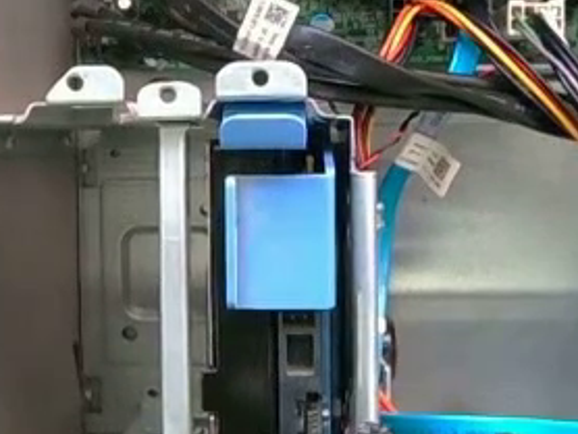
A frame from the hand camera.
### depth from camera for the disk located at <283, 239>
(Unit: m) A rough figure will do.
0.16 m

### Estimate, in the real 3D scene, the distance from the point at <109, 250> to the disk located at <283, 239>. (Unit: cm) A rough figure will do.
17 cm

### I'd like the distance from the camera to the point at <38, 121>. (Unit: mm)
169 mm

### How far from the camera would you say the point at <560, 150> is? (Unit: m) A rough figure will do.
0.31 m

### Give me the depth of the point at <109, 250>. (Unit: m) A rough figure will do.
0.32 m

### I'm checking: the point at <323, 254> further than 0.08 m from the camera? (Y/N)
Y

